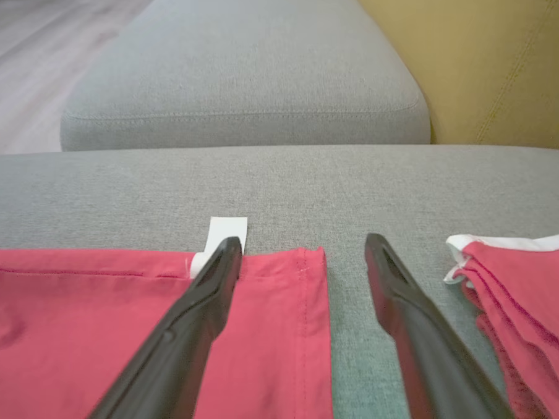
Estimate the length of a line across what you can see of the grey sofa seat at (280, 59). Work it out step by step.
True size ~ 49.3 cm
Edge pixels: (95, 63), (398, 57)
Apparent size = sqrt((398 - 95)**2 + (63 - 57)**2) = 303 px
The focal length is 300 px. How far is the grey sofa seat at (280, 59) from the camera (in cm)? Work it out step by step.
Depth = focal length * true size / apparent size = 300 * 49.3 / 303 = 48.8 cm
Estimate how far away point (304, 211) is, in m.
0.225
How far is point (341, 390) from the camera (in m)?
0.143
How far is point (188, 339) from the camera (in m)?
0.070
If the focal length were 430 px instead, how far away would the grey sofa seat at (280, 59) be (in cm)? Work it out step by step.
Depth = focal length * true size / apparent size = 430 * 49.3 / 303 = 70.0 cm
